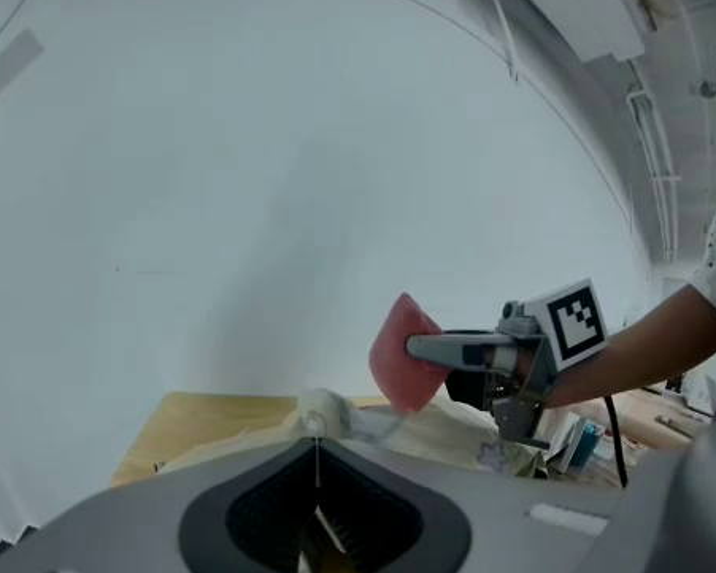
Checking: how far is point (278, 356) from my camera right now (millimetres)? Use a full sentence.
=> The z-distance from the camera to point (278, 356) is 477 mm.
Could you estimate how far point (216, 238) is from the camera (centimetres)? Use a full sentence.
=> The distance from the camera to point (216, 238) is 41.6 cm.
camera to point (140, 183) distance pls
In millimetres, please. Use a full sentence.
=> In this image, the depth of point (140, 183) is roughly 343 mm.
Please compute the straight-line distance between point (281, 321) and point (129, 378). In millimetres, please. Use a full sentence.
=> The segment joining point (281, 321) and point (129, 378) has a length of 360 mm.
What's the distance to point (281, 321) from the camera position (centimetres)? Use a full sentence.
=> Relative to the camera, point (281, 321) sits at a depth of 47.7 cm.
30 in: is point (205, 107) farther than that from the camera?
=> No.
